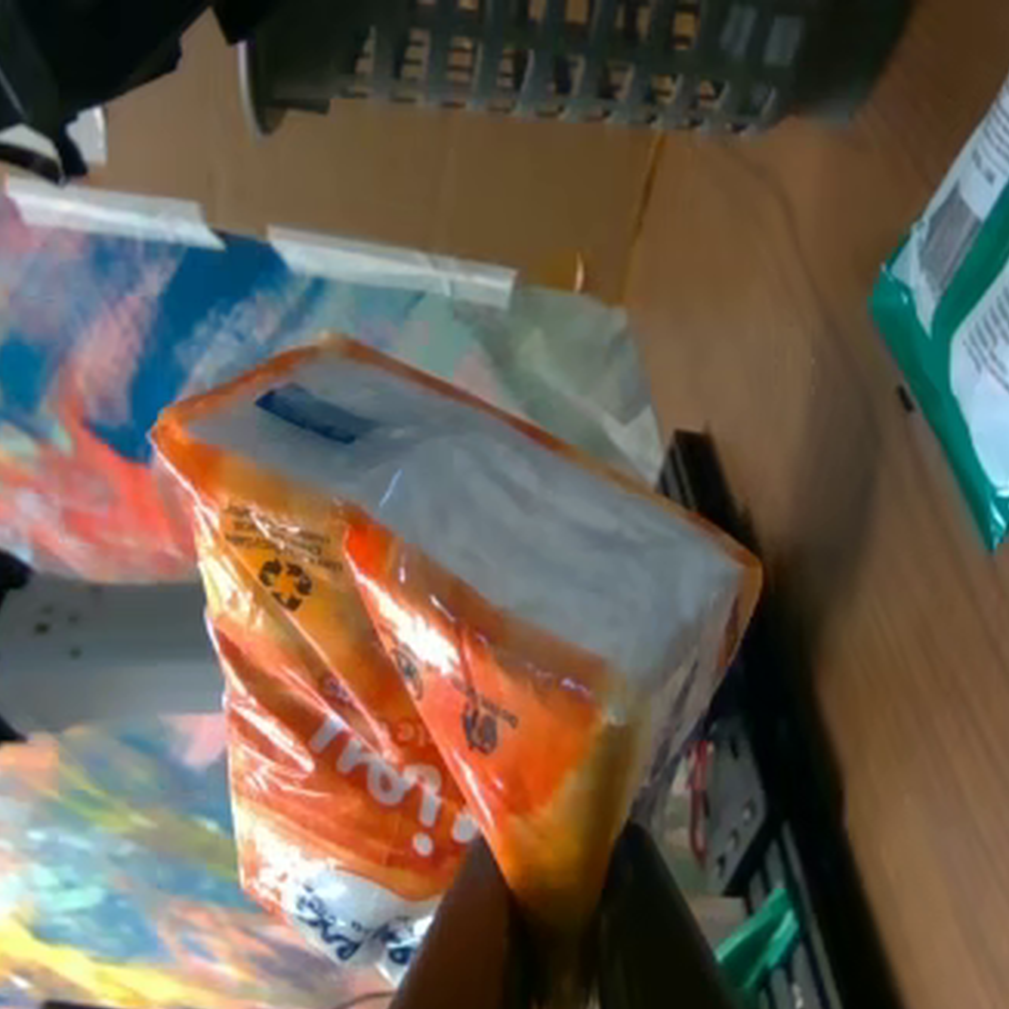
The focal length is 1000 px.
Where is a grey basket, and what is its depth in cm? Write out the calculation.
Position in the image: (720, 66)
Opposite edges: (245, 66), (877, 66)
Span in the image = 877 - 245 = 632 px
Physical span ~ 27.5 cm
Depth = focal length * physical span / span in the image = 1000 * 27.5 / 632 = 43.5 cm
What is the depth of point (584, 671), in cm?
7.2
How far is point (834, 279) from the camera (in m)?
0.468
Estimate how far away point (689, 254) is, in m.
0.737
